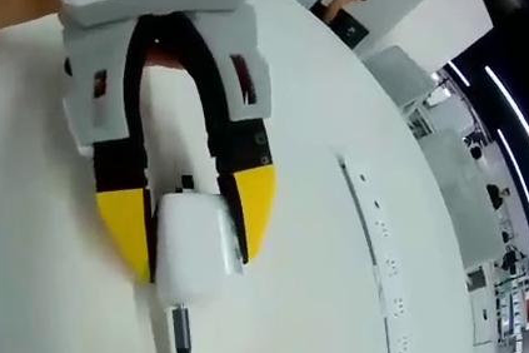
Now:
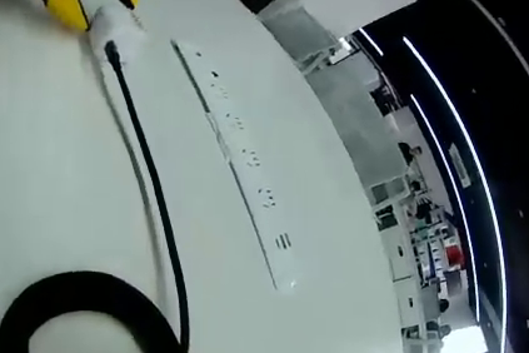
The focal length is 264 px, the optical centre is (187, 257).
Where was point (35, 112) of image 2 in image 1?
[256, 307]
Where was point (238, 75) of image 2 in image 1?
[386, 188]
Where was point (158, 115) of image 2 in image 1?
[344, 285]
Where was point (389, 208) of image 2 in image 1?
[480, 269]
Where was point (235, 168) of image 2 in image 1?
[388, 324]
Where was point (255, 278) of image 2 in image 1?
out of view
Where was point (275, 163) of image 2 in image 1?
[412, 298]
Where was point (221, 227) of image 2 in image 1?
out of view
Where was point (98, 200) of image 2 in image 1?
out of view
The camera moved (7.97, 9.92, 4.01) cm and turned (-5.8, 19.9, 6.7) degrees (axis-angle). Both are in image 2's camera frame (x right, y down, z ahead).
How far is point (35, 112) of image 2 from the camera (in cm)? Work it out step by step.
In image 1: (256, 307)
Lens distortion: too large to triangulate
Estimated depth ≈ 12.1 cm
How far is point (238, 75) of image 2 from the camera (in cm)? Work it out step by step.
In image 1: (386, 188)
Lens distortion: too large to triangulate
Estimated depth ≈ 29.4 cm
